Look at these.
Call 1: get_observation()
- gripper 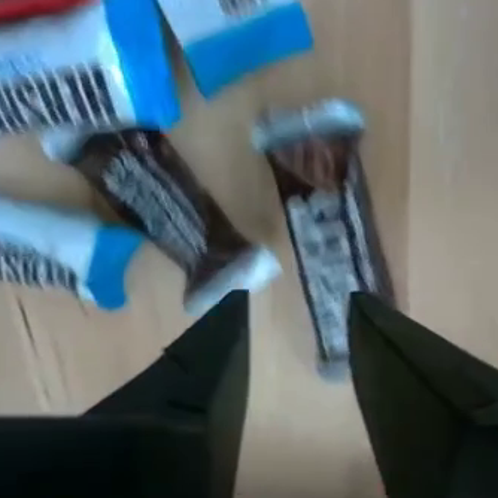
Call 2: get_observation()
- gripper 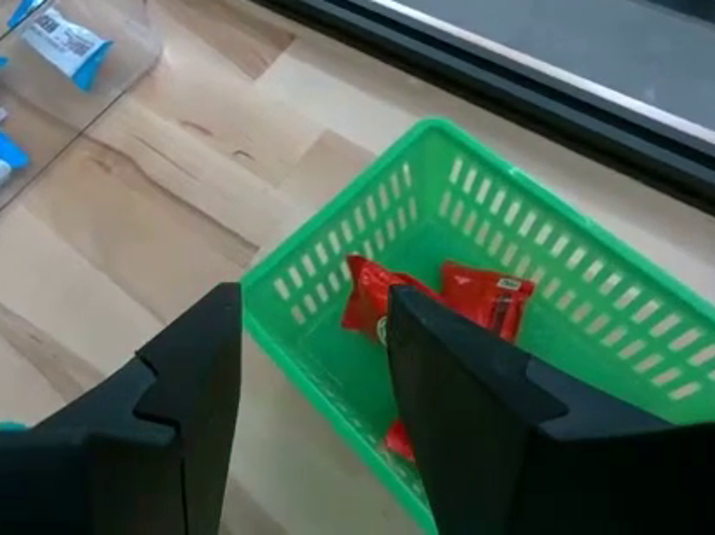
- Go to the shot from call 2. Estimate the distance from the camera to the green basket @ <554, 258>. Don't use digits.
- Twenty-one centimetres
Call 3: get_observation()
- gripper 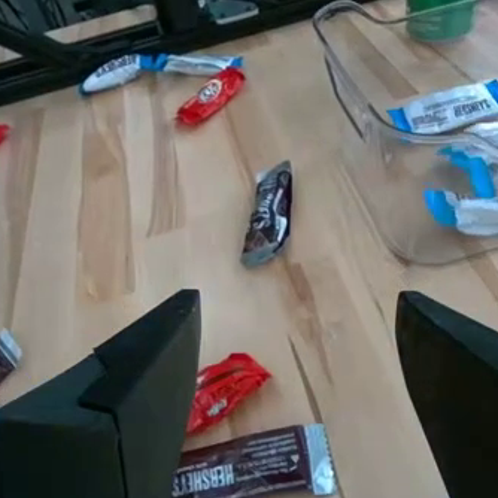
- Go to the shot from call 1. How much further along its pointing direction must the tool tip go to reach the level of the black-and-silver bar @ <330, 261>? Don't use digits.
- Four centimetres
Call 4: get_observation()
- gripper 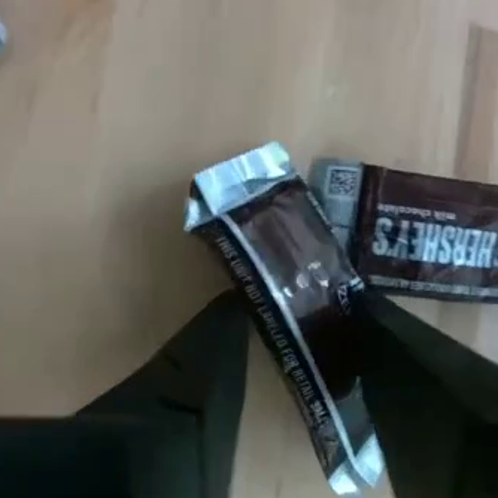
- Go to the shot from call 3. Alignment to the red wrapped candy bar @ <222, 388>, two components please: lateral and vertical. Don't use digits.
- Left by three centimetres and down by eleven centimetres
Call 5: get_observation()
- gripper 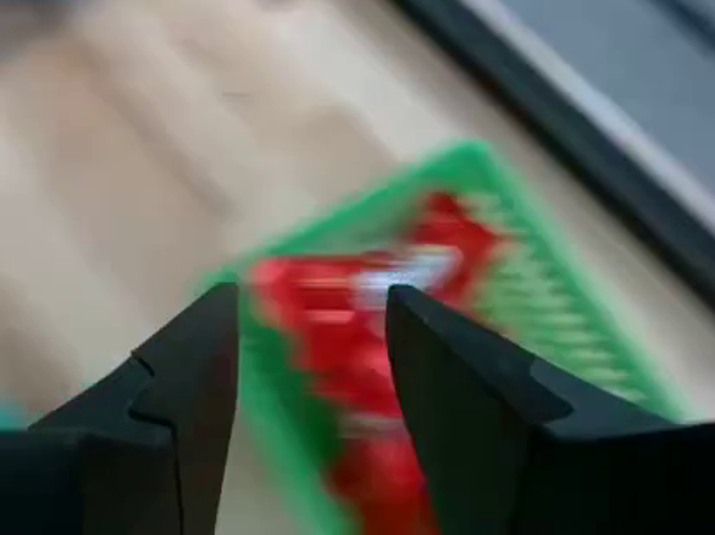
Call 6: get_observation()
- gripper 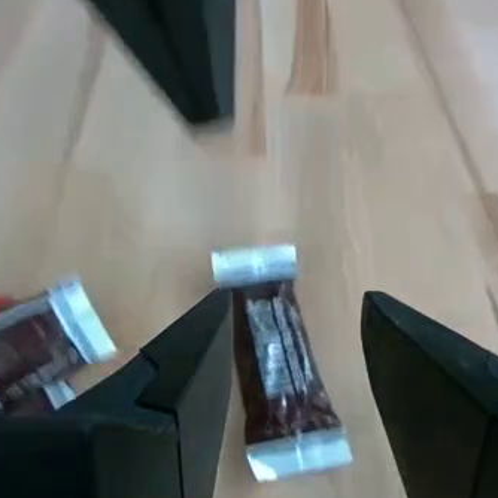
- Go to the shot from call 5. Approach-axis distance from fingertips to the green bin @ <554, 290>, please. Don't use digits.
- Seven centimetres
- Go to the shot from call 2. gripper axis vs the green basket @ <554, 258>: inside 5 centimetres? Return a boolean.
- False
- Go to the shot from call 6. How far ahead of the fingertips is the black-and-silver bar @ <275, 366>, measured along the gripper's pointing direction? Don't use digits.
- Three centimetres
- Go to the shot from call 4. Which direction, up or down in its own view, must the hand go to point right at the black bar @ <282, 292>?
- Up
